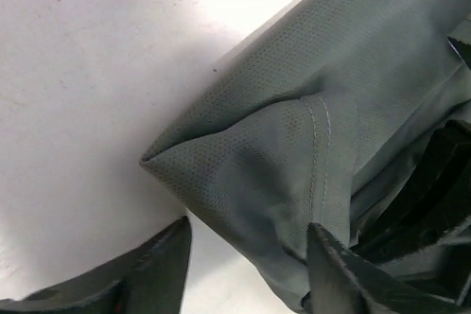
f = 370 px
**Question:** Tell me the distance from the viewpoint to the fabric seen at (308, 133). Use inches.
**Answer:** 5.8

**Question:** If you want to line up with the fabric, is it a left or a right move?
**Answer:** right

